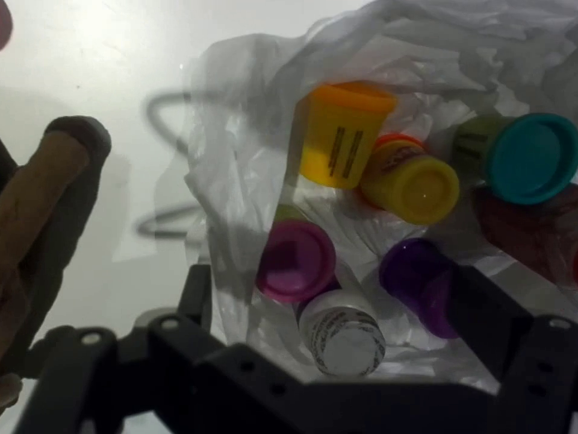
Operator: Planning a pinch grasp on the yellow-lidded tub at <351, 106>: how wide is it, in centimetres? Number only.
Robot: 4.0
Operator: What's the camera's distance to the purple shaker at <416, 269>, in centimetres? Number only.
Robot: 28.9
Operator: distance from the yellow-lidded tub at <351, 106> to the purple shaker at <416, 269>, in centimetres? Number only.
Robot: 12.0
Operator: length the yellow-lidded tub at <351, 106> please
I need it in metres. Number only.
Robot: 0.060
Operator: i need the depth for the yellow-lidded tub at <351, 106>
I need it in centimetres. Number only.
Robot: 23.5
